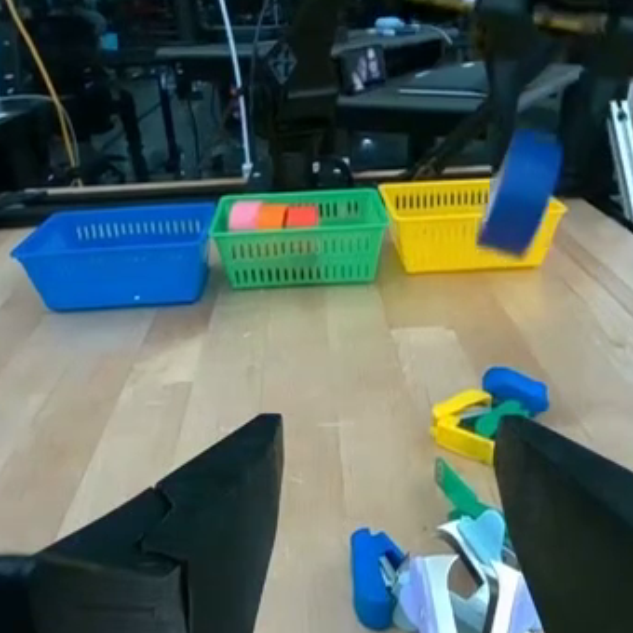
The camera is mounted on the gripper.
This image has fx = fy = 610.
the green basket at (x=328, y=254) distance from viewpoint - 50.8 cm.
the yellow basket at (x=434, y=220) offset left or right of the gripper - Right 7.6 cm.
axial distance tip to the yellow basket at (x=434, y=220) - 41.9 cm.
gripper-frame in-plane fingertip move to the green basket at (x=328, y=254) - Left 1.4 cm, then down 5.3 cm.
